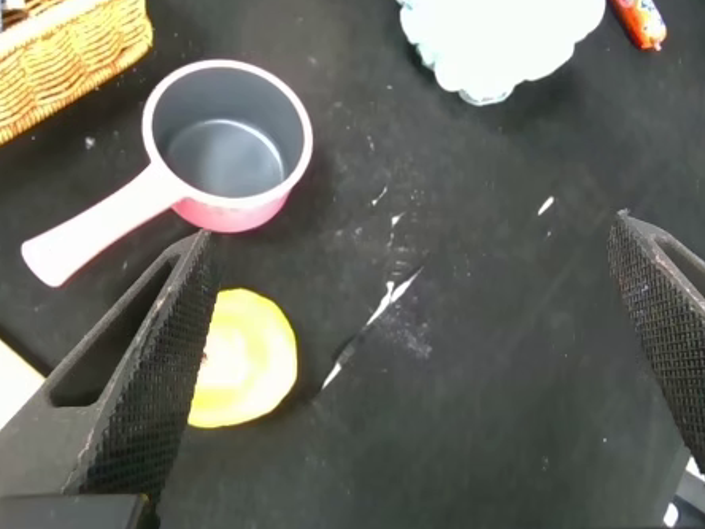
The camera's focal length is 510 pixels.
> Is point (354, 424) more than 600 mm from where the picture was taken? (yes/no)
No
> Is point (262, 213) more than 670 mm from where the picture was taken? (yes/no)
No
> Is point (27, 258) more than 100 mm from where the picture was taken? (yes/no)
Yes
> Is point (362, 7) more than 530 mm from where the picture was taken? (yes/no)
No
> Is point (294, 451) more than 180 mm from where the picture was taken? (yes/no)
Yes
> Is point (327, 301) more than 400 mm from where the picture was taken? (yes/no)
No
